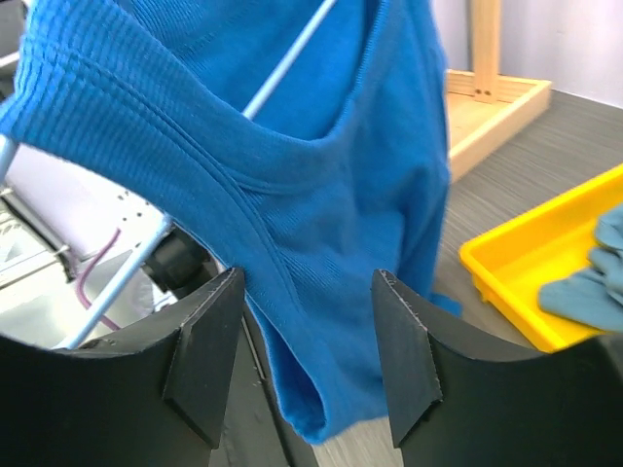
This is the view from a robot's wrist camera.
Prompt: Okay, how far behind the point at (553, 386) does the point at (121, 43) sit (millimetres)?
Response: 59 mm

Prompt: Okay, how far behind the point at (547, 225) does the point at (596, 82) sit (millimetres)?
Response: 211 mm

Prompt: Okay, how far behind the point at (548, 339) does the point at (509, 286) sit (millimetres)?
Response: 117 mm

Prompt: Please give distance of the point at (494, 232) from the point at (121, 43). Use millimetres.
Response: 452 mm

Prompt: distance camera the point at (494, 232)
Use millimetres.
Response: 459 mm

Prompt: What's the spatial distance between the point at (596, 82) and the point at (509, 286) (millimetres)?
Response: 487 mm

